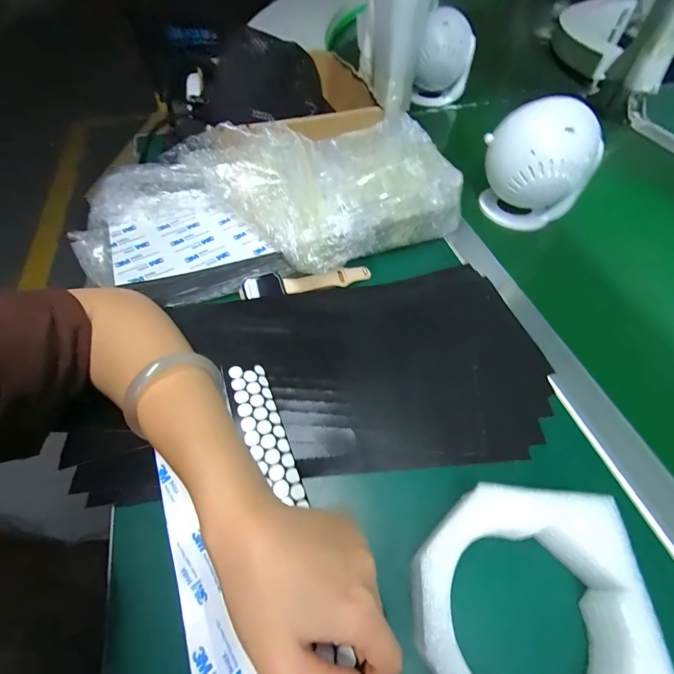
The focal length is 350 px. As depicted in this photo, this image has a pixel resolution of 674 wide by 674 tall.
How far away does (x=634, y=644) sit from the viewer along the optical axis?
17.2 cm

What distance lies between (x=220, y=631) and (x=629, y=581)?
0.226m

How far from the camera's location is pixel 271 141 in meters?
0.355

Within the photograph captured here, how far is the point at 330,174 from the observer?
36.7 centimetres

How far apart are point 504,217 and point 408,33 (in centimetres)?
24.8

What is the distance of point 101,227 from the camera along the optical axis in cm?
33.2

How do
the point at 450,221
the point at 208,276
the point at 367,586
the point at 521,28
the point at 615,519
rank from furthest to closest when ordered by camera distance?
the point at 521,28
the point at 450,221
the point at 208,276
the point at 615,519
the point at 367,586

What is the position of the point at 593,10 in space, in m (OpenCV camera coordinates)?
(0.696, -0.888, 0.952)

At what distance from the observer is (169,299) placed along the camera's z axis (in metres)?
0.329

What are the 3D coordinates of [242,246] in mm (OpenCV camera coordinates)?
(-91, -87, 337)

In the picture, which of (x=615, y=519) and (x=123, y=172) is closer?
(x=615, y=519)

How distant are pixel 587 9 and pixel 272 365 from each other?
133.0 cm

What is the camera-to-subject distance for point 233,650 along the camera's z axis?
0.641 ft

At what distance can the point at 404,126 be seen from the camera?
39.4 centimetres

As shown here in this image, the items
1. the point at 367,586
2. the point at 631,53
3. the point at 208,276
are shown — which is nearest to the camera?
the point at 367,586

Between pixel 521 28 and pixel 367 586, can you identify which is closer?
pixel 367 586

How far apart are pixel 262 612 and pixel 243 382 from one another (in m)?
0.145

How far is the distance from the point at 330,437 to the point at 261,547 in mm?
104

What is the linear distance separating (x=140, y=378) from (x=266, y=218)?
0.614ft

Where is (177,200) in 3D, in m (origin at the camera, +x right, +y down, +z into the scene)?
(-0.163, -0.140, 0.358)

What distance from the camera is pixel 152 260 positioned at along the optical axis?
31.8cm

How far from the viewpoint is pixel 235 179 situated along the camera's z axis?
34.2cm

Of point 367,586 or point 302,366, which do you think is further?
point 302,366
